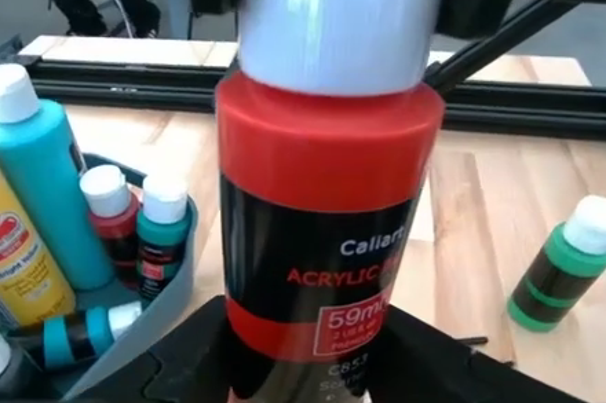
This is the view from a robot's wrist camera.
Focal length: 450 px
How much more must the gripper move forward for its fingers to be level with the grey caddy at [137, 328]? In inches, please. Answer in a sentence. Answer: Along the tool axis, the grey caddy at [137, 328] sits beyond the tool tip by 5.1 inches.
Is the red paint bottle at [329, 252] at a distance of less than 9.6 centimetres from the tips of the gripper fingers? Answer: yes
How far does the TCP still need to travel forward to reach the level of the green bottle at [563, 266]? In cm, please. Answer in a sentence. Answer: Along where the gripper points, the separation between its tips and the green bottle at [563, 266] is 14.3 centimetres.
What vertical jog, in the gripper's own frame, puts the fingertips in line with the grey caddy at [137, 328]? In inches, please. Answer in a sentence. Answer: The gripper's vertical error to the grey caddy at [137, 328], expressed in its own frame, is 3.2 inches down.
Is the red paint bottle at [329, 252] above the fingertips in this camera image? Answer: Yes.
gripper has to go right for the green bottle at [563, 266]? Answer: yes
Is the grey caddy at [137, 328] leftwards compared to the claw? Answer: yes
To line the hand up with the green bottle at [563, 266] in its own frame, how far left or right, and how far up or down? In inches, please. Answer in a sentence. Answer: Aligning the claw with the green bottle at [563, 266] in the tool frame takes 6.7 inches to the right and 1.8 inches down.
